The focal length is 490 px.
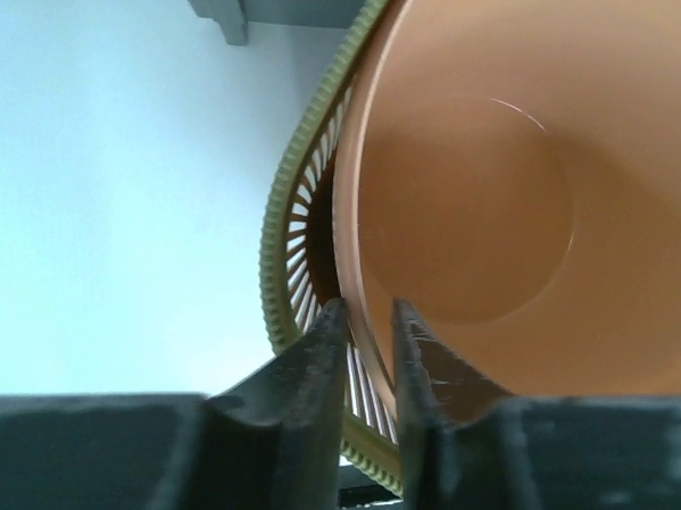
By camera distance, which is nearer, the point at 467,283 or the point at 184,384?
the point at 467,283

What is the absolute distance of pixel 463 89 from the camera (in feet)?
0.898

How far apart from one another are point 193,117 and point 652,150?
341 mm

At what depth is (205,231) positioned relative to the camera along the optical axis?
16.75 inches

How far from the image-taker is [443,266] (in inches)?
11.65

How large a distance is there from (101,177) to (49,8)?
0.139 meters

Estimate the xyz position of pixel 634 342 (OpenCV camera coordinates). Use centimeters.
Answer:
(16.2, 4.8, 25.7)

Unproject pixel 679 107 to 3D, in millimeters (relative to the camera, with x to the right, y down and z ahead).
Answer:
(177, -78, 242)

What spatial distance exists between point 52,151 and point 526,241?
0.375 meters

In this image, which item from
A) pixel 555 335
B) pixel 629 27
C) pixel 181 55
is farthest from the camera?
pixel 181 55

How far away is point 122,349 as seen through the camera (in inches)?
16.84

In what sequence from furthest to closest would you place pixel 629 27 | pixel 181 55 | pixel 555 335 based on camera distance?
pixel 181 55 > pixel 555 335 > pixel 629 27

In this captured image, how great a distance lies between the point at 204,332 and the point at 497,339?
259 mm

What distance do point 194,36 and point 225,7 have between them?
0.079m

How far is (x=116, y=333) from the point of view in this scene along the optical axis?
0.426 meters

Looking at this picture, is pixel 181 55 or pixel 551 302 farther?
pixel 181 55

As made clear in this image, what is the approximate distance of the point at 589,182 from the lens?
28.8cm

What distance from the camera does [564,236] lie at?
29.5 centimetres

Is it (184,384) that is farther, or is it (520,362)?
(184,384)

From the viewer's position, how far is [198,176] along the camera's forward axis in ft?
1.383

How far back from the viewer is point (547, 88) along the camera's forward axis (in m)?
0.270

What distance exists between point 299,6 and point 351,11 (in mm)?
41

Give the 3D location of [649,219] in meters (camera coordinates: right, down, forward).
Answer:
(0.179, -0.020, 0.269)
